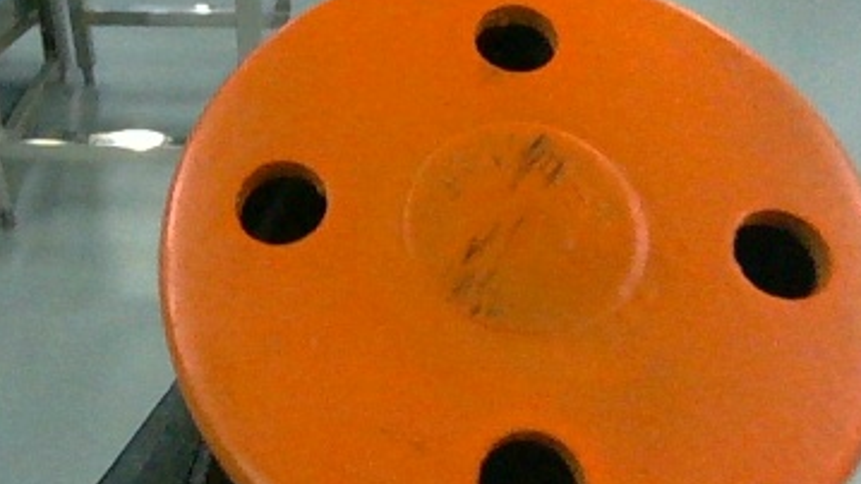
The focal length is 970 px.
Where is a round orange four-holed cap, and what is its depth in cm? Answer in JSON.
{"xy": [528, 291], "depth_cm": 6.4}
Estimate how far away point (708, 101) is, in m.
0.066
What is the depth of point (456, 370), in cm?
6.5
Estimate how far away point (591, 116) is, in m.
0.066
